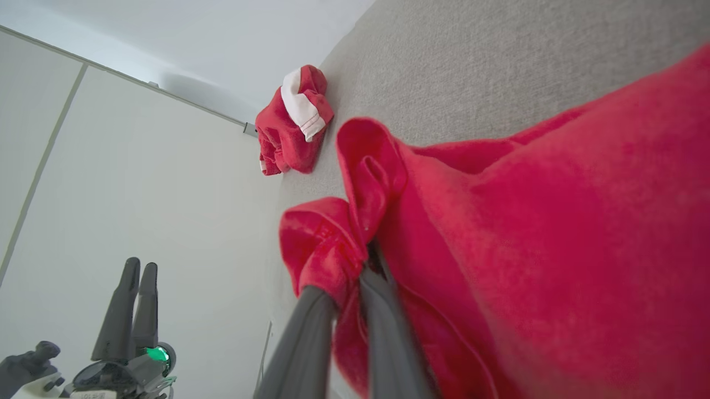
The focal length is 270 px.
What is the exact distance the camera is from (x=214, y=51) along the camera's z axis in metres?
0.790

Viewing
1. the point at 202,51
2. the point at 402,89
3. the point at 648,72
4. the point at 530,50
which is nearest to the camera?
the point at 648,72

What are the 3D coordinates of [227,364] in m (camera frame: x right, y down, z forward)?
(-0.452, 0.505, 0.951)

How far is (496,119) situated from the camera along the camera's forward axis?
0.117m

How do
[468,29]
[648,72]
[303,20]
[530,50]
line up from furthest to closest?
[303,20], [468,29], [530,50], [648,72]

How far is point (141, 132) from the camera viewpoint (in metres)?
0.889

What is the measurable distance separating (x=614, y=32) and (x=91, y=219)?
45.07 inches

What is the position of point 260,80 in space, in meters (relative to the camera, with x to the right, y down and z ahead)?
(-0.317, -0.471, 0.907)

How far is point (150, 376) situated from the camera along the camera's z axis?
207 millimetres

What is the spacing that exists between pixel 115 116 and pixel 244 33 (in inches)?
20.75

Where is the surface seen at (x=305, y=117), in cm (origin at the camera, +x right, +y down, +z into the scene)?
(-4.9, -10.4, 27.2)

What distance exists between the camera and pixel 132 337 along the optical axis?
208 mm

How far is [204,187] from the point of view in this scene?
3.190ft

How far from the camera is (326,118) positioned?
284 millimetres

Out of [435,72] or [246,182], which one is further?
[246,182]

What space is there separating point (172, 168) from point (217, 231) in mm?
258

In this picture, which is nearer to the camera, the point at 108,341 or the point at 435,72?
the point at 435,72

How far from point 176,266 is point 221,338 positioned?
0.959 feet

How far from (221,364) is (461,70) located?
1.118 m

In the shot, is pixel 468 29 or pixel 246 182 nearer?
pixel 468 29

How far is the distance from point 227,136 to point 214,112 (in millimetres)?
102

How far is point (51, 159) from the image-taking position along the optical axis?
30.16 inches

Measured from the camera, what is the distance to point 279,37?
0.702 meters
